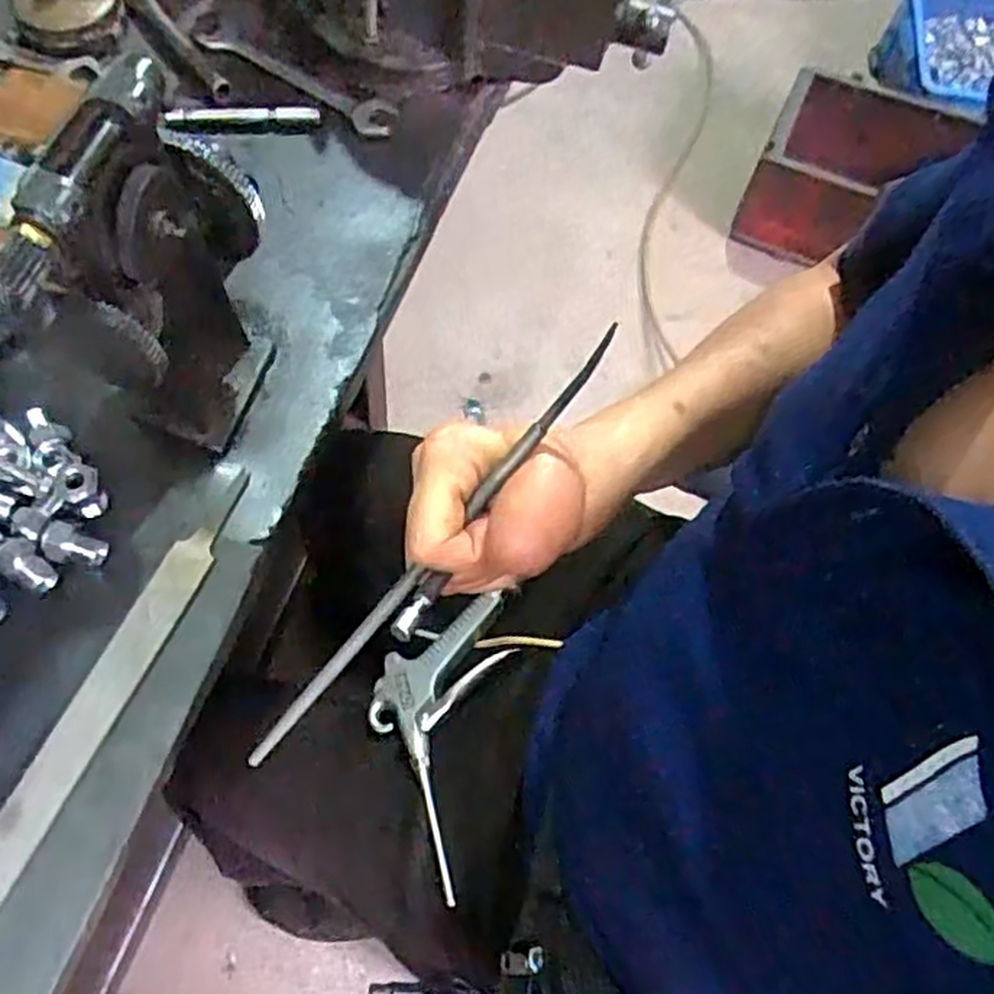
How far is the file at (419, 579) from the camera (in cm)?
32.2
